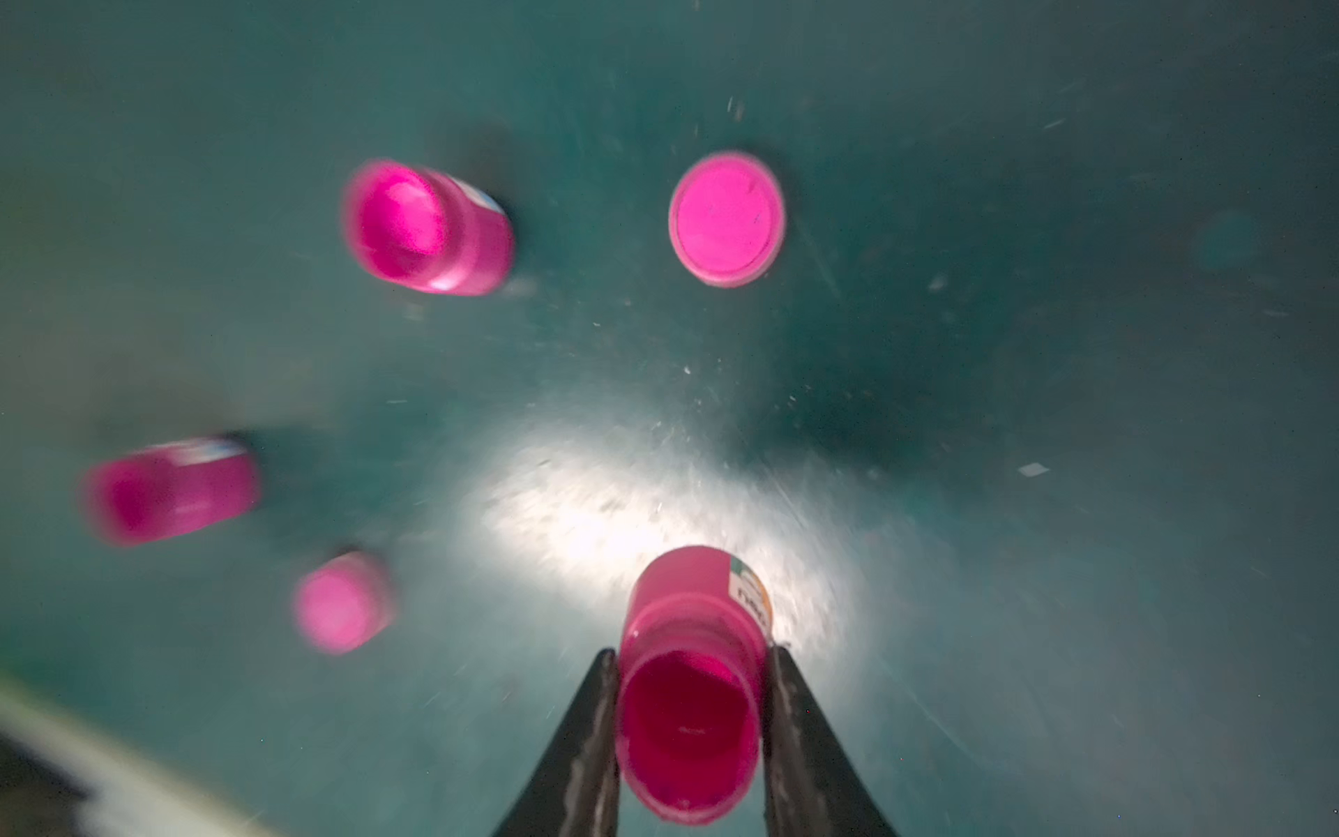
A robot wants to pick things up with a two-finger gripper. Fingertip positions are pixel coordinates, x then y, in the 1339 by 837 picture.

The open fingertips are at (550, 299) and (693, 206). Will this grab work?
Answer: No

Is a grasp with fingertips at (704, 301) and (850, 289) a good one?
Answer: No

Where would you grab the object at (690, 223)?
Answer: [[652, 278], [812, 172]]

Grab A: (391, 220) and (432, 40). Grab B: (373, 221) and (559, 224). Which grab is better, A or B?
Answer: B

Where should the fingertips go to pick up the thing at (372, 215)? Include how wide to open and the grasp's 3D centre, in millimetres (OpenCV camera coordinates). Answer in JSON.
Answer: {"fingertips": [[451, 326], [476, 150]], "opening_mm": 55, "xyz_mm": [-74, -53, 158]}

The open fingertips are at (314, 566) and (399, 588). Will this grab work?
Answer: Yes

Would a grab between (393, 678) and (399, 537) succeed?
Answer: No

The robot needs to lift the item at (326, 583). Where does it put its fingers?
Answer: [[321, 533], [391, 656]]

